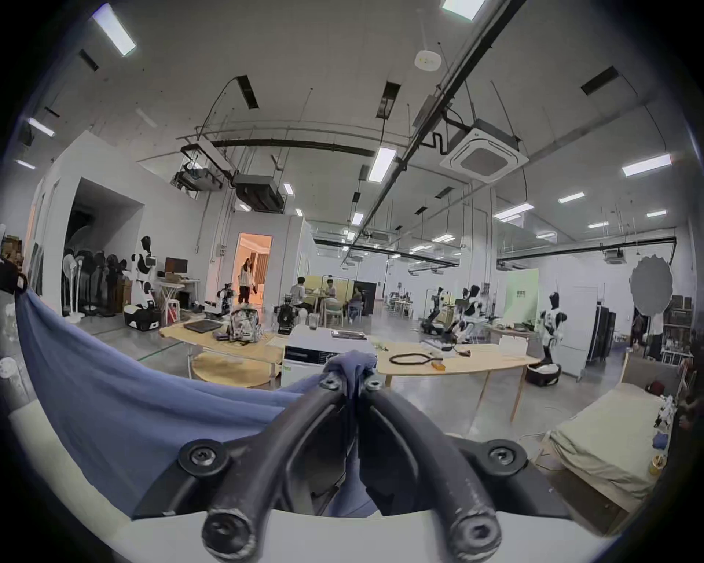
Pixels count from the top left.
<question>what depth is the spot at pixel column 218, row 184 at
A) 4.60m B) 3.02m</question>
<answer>A) 4.60m</answer>
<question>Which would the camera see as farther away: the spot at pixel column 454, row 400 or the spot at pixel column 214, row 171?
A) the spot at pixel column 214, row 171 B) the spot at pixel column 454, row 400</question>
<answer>A) the spot at pixel column 214, row 171</answer>
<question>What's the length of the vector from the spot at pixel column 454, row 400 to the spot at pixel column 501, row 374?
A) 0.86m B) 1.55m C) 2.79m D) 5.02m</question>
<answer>B) 1.55m</answer>
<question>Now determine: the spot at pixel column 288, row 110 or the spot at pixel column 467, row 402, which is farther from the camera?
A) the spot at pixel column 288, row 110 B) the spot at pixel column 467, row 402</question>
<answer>A) the spot at pixel column 288, row 110</answer>
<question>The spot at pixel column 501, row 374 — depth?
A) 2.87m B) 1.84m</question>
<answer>A) 2.87m</answer>
